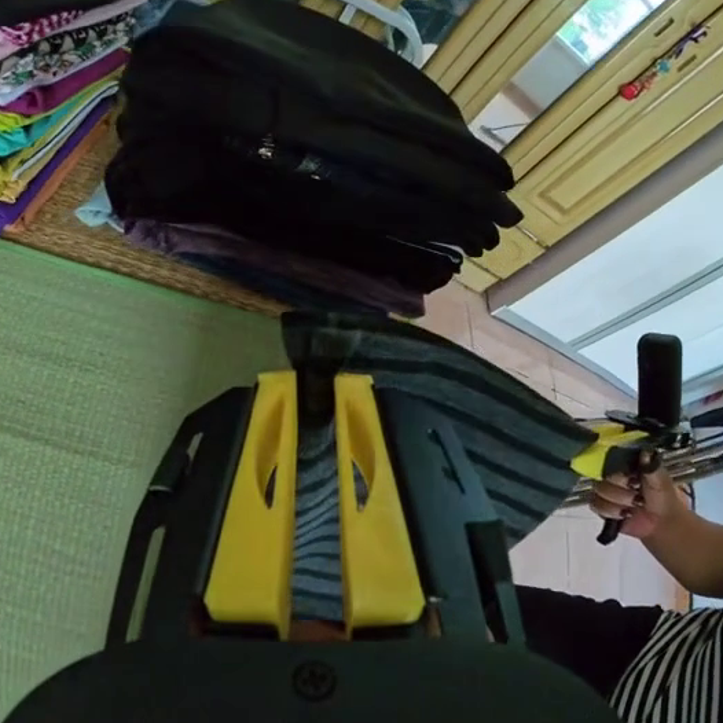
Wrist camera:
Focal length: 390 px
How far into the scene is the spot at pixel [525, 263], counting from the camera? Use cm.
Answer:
Roughly 151.6 cm from the viewpoint.
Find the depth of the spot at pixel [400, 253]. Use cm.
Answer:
Roughly 40.4 cm.
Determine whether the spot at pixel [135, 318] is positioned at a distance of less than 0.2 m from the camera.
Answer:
no
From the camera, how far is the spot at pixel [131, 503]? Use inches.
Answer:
11.5 in or so.
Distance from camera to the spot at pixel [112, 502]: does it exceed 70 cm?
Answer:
no
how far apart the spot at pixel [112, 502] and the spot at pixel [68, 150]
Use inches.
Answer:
My estimate is 16.4 in.
